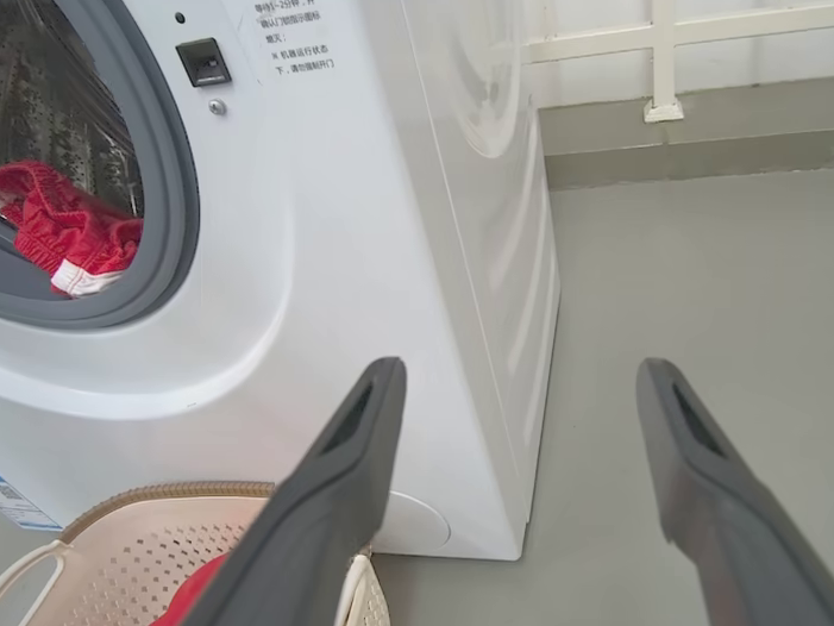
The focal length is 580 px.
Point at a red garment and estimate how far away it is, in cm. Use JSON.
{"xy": [77, 235], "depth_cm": 45.5}
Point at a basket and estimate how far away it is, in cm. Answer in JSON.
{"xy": [130, 550], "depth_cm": 52.3}
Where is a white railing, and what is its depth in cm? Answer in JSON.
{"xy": [685, 32], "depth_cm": 105.0}
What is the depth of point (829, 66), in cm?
114.5
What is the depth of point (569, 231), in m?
1.008
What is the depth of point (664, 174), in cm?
107.5
